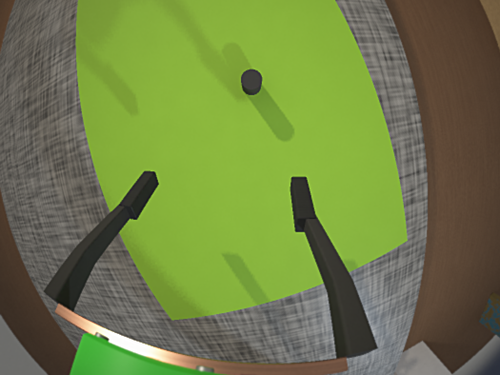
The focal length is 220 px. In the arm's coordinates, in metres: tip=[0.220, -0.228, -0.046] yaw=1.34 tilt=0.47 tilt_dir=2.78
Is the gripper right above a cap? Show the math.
Cap: pixel (251, 82)
Spot straight below the gripper: (227, 172)
Gap right in the image ≈ 0.020 m
Gap up in the image ≈ 0.076 m
Image right, in the arm's axes = (cos(yaw), sin(yaw)) = (cos(1.34), sin(1.34)) = (0.229, 0.973)
Image up, in the arm's axes = (-sin(yaw), cos(yaw)) = (-0.973, 0.229)
Move = gap right · image right + gap up · image up = 0.020 · (0.229, 0.973) + 0.076 · (-0.973, 0.229) = (-0.069, 0.037) m
Goal = tip + move = (0.220, -0.228) + (-0.069, 0.037) = (0.151, -0.191) m
Distance to move = √((-0.069)² + 0.037²) = 0.078 m
Lined up (within 0.02 m)? 0.078 ≥ 0.02, so no
